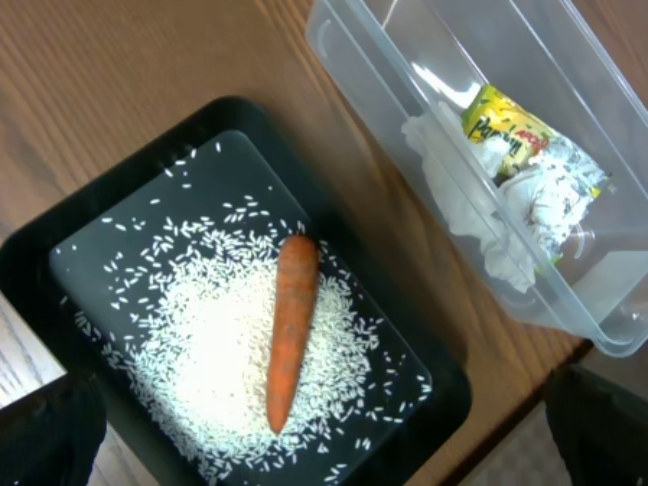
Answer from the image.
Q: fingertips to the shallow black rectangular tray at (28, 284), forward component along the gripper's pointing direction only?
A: Approximately 171 mm
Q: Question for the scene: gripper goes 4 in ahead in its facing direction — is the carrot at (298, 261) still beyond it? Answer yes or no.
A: Yes
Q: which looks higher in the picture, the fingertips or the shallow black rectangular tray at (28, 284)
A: The shallow black rectangular tray at (28, 284)
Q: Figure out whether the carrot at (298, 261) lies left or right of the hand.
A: Left
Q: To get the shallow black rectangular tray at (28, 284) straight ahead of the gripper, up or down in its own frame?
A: Down
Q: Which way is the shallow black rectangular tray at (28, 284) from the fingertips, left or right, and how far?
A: Left: 181 mm
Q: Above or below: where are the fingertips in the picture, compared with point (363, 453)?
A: Above
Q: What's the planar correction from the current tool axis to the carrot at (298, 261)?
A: Left: 15 mm; down: 85 mm
